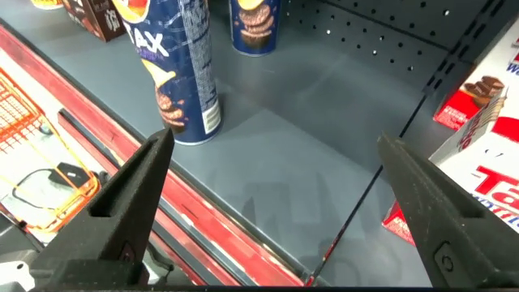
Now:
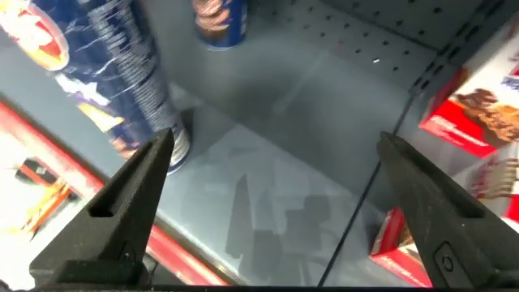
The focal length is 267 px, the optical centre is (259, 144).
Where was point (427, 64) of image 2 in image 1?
[439, 63]
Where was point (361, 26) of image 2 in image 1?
[377, 30]
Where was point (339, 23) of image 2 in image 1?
[358, 28]
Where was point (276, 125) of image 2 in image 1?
[298, 111]
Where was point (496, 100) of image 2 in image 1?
[503, 86]
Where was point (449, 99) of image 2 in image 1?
[460, 89]
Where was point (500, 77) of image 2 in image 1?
[505, 64]
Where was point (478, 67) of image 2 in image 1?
[484, 56]
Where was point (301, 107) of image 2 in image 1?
[321, 98]
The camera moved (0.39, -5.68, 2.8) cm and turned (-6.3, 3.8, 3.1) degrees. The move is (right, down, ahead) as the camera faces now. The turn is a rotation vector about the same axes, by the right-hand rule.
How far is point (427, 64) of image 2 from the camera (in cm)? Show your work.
In image 1: (439, 63)
Lens distortion: small
Without the rotation = (439, 63) rotated by (6.3, -3.8, -3.1) degrees = (416, 25)
Disparity in y = 25 - 64 = -39 px
Pixels from centre = 25 - 144 = -119 px
Depth = (focal length × move down - pixels from centre × move ahead) / disparity = (267 × (-5.68) - (-119) × 2.8) / (-39) = (-1516.56 - (-333.2)) / (-39) = -1183.36 / (-39) = 30.3 cm
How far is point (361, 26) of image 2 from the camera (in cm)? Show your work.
In image 1: (377, 30)
Lens distortion: small
Without the rotation = (377, 30) rotated by (6.3, -3.8, -3.1) degrees = (355, -9)
Disparity in y = -9 - 26 = -35 px
Pixels from centre = -9 - 144 = -153 px
Depth = (focal length × move down - pixels from centre × move ahead) / disparity = (267 × (-5.68) - (-153) × 2.8) / (-35) = (-1516.56 - (-428.4)) / (-35) = -1088.16 / (-35) = 31.1 cm
